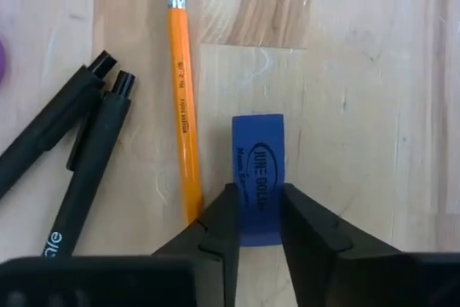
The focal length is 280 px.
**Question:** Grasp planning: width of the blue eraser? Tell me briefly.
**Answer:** Roughly 1.8 cm.

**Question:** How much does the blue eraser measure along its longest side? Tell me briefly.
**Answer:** Best guess, 4.7 cm.

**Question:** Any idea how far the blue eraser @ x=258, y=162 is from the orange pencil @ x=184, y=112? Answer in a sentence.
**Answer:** It's about 3.3 cm.

